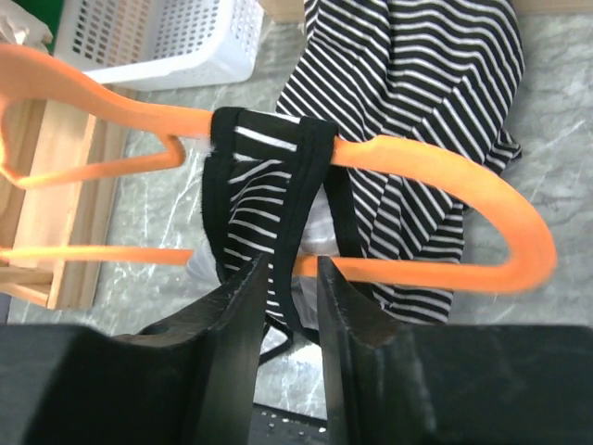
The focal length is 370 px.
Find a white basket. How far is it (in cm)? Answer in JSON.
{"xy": [145, 45], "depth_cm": 51.5}
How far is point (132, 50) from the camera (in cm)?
50.4
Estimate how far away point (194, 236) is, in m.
0.437
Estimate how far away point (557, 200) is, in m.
0.284
